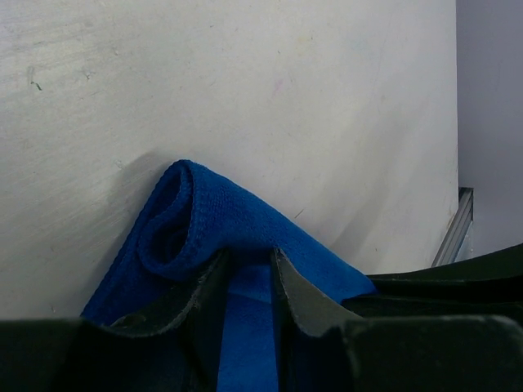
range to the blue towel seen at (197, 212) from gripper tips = 35mm
